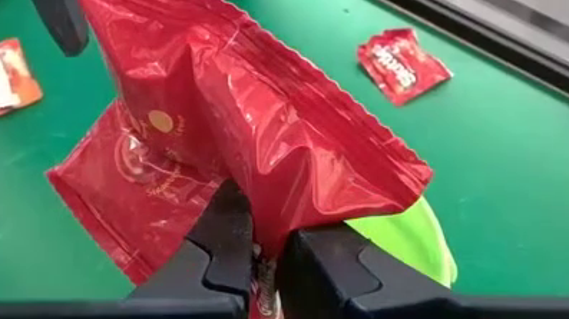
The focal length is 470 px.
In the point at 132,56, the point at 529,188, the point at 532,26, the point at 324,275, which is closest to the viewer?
the point at 324,275

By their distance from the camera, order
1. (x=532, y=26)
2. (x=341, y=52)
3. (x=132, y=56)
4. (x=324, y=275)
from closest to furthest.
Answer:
(x=324, y=275)
(x=132, y=56)
(x=341, y=52)
(x=532, y=26)

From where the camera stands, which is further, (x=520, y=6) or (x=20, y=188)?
(x=520, y=6)

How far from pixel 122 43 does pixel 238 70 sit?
0.032m

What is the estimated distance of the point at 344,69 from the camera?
48.5 centimetres

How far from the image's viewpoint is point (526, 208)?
42.5 cm

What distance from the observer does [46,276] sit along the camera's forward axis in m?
0.370

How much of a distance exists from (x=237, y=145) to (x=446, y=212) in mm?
363

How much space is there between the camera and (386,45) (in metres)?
0.487

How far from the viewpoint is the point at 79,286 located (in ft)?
1.209

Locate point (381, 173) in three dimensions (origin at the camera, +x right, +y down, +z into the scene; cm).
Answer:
(1.9, 0.3, 9.4)

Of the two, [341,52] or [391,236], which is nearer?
[391,236]

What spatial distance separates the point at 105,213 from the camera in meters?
0.123

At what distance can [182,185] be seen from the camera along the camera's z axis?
115mm

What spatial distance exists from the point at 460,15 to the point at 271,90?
1.557ft

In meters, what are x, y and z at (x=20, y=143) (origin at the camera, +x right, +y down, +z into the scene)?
(-0.255, -0.015, 0.424)

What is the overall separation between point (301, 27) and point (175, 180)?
1.389 feet

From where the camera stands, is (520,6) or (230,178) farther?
(520,6)

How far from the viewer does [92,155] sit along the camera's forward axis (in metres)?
0.123

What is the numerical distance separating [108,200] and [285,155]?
6.0 cm

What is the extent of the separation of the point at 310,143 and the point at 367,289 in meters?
0.036

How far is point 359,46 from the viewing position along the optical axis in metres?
0.496

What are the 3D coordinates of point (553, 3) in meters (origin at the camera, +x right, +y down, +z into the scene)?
(0.937, -0.549, 1.705)
